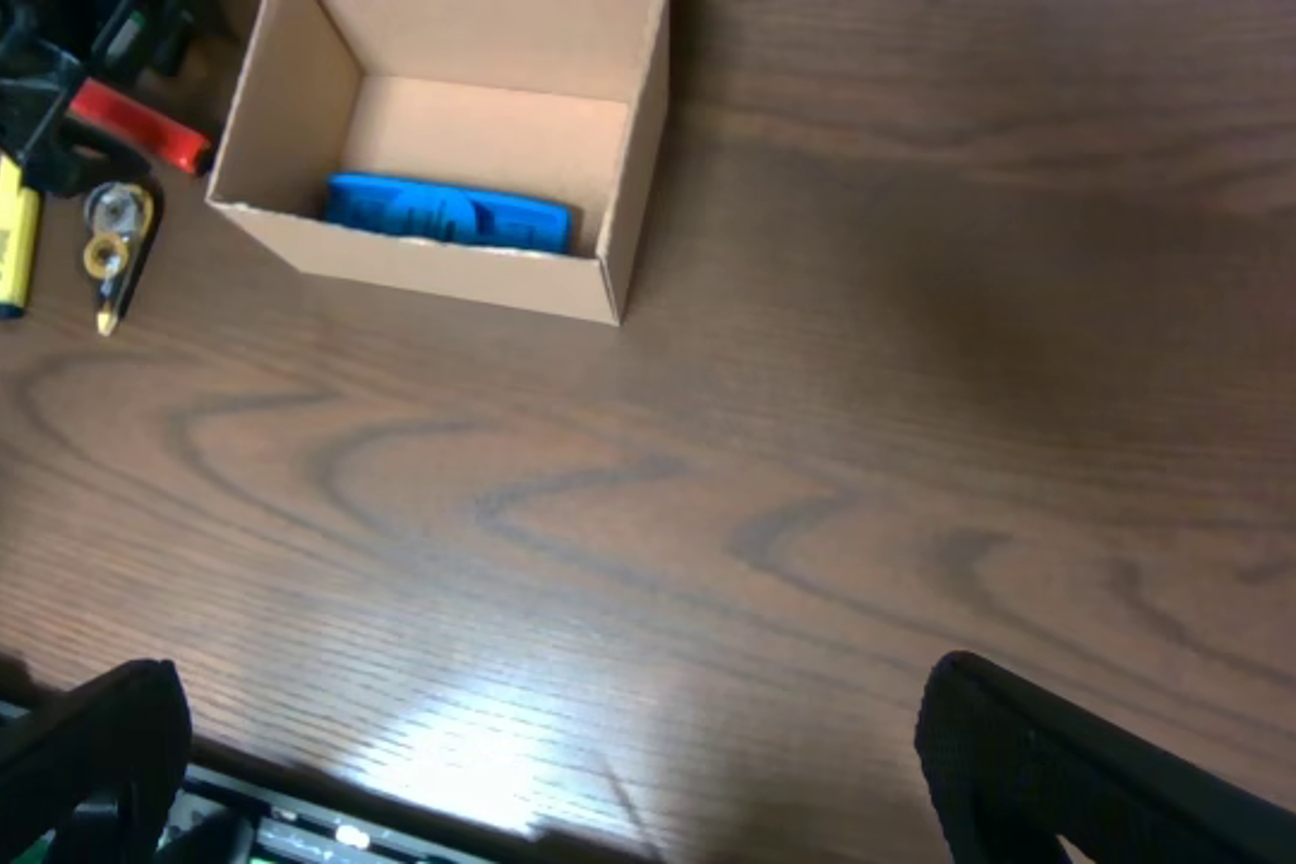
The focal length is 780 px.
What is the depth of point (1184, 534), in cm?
36.2
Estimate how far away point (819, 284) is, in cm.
40.7
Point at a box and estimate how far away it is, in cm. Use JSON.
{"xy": [486, 94], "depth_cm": 45.5}
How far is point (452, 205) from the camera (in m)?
0.416
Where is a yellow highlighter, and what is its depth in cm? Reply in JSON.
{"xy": [15, 202], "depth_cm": 47.8}
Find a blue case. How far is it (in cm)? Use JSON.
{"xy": [404, 207], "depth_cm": 42.1}
